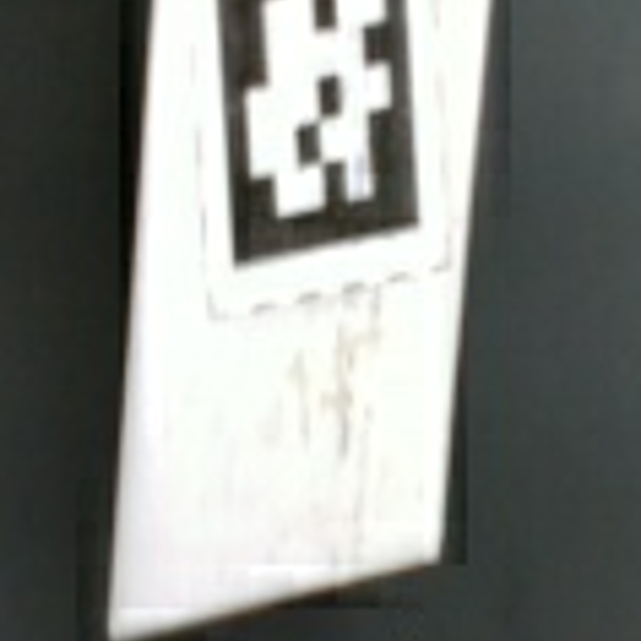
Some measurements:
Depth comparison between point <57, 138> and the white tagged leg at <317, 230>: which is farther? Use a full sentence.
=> Between point <57, 138> and the white tagged leg at <317, 230>, the greater distance from the camera belongs to point <57, 138>.
